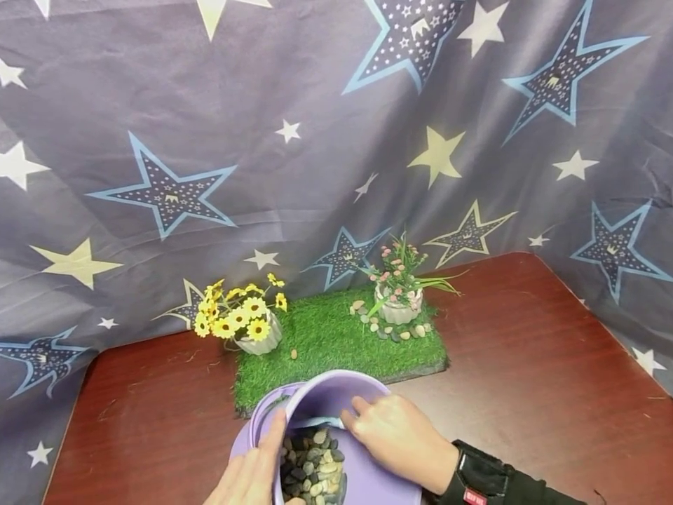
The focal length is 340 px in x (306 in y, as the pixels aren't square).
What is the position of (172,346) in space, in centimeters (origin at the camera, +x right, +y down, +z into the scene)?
(-34.7, 22.2, 72.4)

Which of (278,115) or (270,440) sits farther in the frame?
(278,115)

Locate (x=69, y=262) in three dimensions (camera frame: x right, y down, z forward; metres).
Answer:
(-0.400, 0.017, 0.512)

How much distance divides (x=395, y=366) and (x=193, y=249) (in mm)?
422

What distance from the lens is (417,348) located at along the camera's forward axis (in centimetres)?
63.5

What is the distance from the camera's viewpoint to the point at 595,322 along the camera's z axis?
2.062 feet

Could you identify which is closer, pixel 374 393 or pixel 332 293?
pixel 374 393

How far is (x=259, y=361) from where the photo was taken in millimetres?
657

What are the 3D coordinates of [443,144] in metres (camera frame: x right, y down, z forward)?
(0.164, -0.183, 0.525)

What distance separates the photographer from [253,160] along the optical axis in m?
0.47

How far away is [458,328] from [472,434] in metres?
0.20

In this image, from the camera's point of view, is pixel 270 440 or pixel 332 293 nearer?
pixel 270 440

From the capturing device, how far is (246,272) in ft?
2.03

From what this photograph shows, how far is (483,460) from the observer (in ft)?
1.16

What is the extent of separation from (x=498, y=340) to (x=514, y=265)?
0.20m

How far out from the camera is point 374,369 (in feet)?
2.00

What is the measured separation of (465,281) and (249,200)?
1.588 ft

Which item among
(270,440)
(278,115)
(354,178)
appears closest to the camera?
(270,440)

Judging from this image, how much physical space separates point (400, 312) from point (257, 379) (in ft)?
0.98

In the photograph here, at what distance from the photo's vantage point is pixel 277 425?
1.113 ft

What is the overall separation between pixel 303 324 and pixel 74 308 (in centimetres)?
40.1

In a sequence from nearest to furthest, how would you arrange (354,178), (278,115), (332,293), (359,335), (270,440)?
(270,440) < (278,115) < (354,178) < (359,335) < (332,293)

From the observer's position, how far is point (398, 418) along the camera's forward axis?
0.38 meters
